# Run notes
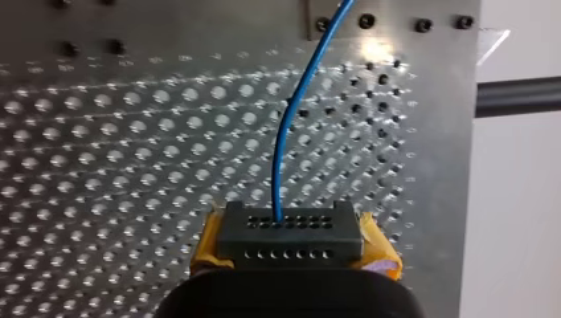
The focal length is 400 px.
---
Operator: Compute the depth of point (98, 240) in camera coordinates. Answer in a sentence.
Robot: Point (98, 240) sits about 31.1 cm away.
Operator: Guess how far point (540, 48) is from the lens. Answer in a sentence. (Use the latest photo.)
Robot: That's 33.2 cm.
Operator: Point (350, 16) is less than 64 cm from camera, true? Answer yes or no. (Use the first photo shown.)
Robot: Yes.
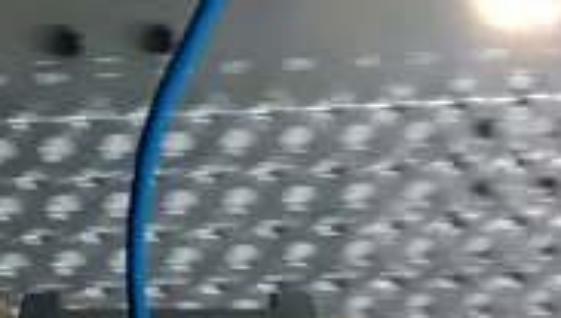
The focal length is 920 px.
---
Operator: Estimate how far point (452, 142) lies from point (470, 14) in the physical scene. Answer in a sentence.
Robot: They're about 4.1 cm apart.
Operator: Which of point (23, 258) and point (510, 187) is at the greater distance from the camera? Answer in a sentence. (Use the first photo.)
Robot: I'd go with point (510, 187).
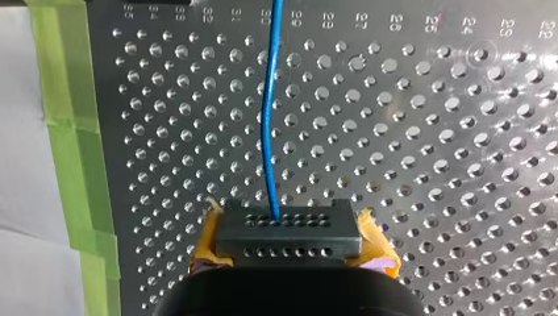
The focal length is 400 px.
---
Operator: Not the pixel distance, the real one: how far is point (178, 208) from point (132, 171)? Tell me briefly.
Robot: Estimated: 4.8 cm.
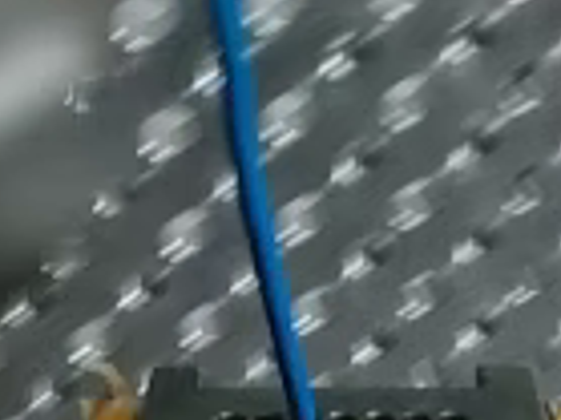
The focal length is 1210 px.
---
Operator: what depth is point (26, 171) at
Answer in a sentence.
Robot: The camera is 19.9 cm from point (26, 171).
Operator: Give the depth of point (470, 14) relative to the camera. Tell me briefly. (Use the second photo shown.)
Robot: Depth: 30.6 cm.
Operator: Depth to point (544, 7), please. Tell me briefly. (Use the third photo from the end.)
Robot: About 30.8 cm from the camera.
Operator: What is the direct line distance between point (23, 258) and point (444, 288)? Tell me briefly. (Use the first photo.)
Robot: Best guess: 34.9 cm.
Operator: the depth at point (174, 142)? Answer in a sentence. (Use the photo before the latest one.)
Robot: It's about 30.2 cm away.
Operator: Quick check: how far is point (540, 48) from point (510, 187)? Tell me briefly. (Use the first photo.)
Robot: About 12.1 cm apart.
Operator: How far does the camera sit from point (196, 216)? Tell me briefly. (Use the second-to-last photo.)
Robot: Roughly 31.9 cm.
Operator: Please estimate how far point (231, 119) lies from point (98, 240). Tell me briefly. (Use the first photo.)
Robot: 14.0 cm or so.
